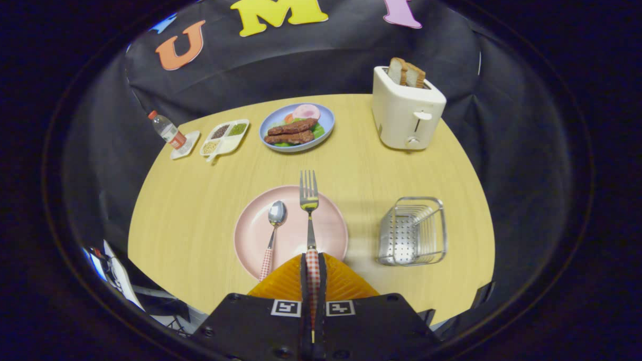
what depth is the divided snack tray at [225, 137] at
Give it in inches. The divided snack tray at [225, 137] sits about 17.5 inches away.
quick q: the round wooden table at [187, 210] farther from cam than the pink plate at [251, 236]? Yes
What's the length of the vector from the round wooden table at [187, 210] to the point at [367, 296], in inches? Estimated: 17.6 inches.
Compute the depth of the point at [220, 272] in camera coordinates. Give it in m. The depth is 0.238 metres.
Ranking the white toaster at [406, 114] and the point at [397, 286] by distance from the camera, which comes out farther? That's the white toaster at [406, 114].
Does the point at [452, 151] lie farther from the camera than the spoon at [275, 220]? Yes
